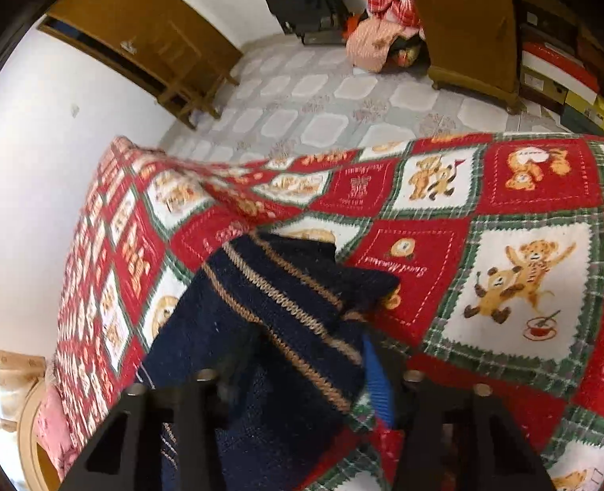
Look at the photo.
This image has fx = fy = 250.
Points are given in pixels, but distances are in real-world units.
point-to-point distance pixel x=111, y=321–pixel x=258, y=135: 1162 millimeters
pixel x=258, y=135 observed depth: 1176 millimeters
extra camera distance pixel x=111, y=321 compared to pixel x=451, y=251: 90 millimeters
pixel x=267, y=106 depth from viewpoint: 1233 millimeters
